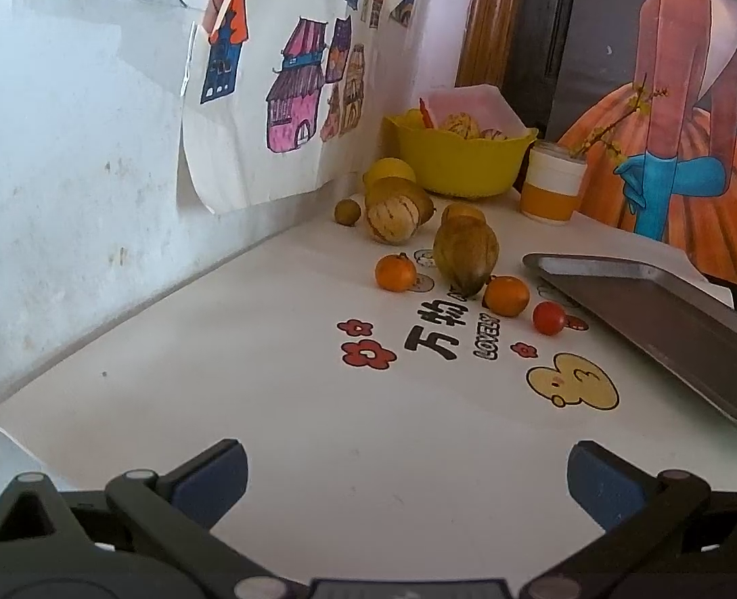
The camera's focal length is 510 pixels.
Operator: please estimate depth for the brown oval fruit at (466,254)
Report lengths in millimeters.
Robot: 368 mm
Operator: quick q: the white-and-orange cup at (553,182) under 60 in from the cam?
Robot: Yes
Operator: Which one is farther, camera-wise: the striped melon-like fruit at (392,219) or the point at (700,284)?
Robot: The point at (700,284)
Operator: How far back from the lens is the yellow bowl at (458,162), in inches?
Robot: 24.6 in
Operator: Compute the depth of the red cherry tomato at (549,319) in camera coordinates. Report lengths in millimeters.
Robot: 333 mm
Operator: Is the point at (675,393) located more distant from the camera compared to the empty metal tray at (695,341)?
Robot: No
